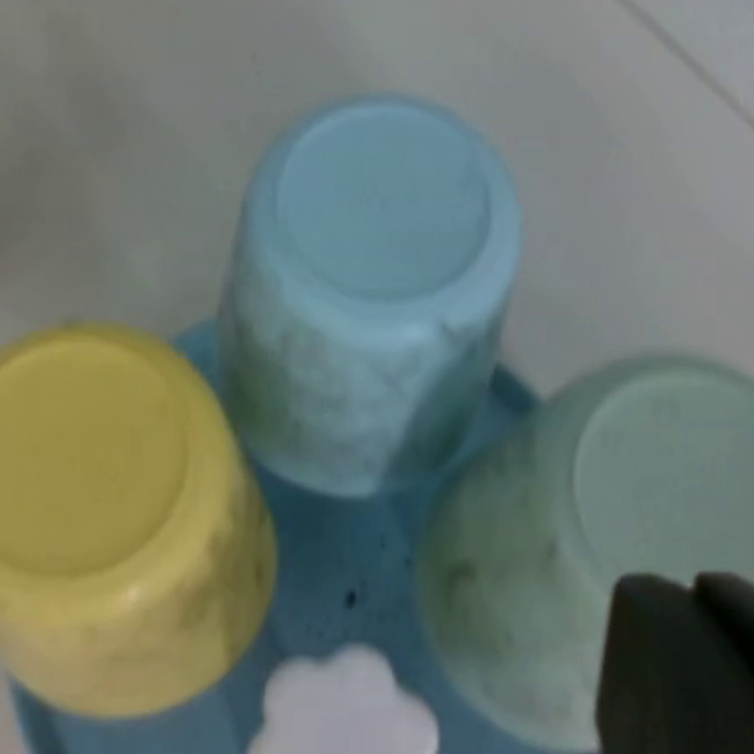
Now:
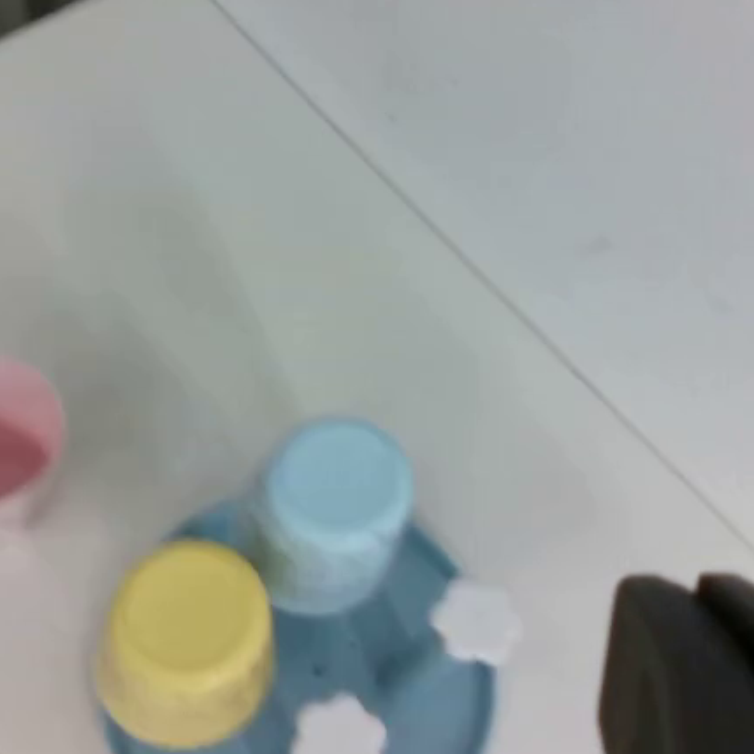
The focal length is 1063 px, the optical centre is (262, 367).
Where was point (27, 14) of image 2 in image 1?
out of view
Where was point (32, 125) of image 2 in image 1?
out of view
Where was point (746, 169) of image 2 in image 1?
out of view
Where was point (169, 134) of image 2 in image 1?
out of view
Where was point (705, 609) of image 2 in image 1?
on the gripper
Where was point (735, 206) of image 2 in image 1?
out of view
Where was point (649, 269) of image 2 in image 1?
out of view
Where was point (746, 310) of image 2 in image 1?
out of view
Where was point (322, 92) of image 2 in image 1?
out of view
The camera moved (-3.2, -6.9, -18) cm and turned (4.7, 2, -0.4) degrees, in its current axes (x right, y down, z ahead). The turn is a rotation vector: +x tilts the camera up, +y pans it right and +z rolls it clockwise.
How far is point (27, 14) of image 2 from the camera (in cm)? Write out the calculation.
In image 1: out of view, so can't triangulate
Depth ~ 82.6 cm
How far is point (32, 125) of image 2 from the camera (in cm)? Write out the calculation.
In image 1: out of view, so can't triangulate
Depth ~ 66.3 cm
